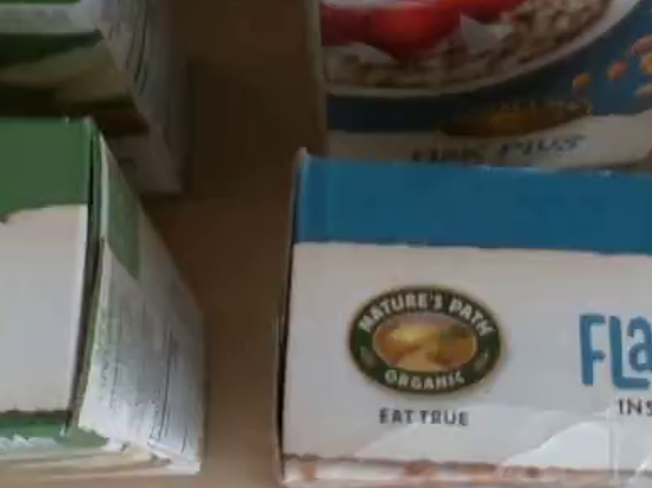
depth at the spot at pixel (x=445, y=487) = 209 millimetres
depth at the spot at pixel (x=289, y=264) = 203 millimetres
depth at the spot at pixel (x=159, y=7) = 349 millimetres
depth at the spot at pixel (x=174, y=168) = 384 millimetres
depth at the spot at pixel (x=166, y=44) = 360 millimetres
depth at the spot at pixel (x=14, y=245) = 204 millimetres
